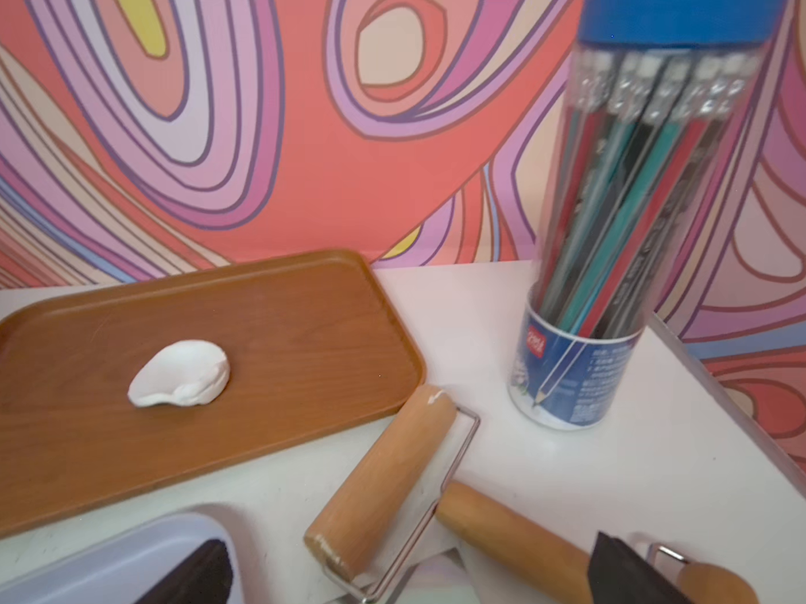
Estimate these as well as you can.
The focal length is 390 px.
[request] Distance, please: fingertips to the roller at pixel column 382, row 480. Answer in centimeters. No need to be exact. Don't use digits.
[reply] Eleven centimetres.
